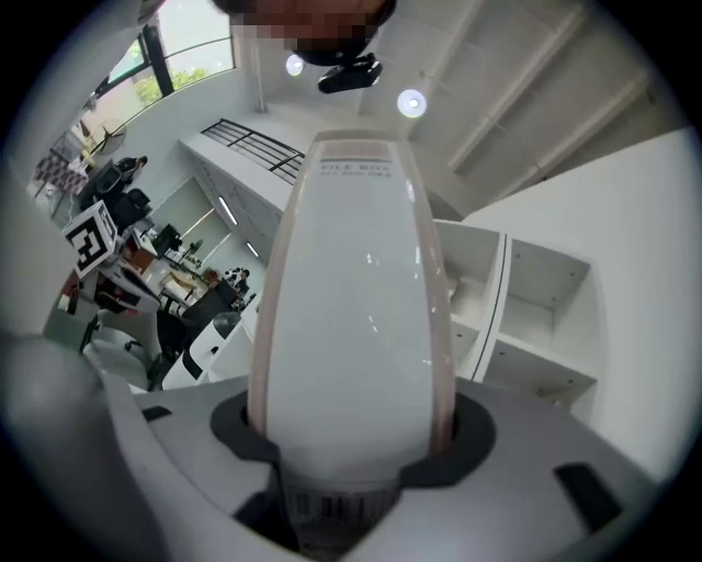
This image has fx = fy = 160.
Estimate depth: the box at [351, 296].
~0.066 meters
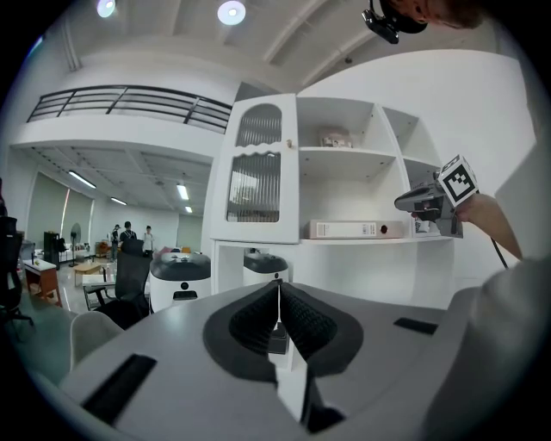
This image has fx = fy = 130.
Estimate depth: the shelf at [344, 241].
~0.351 meters
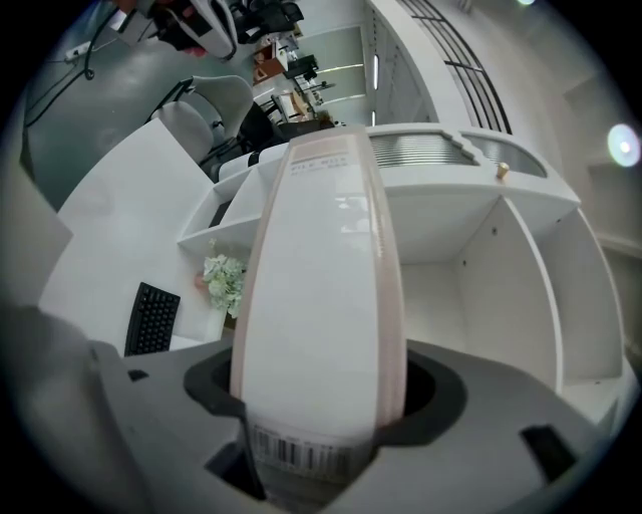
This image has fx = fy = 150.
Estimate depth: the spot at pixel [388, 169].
~0.211 meters
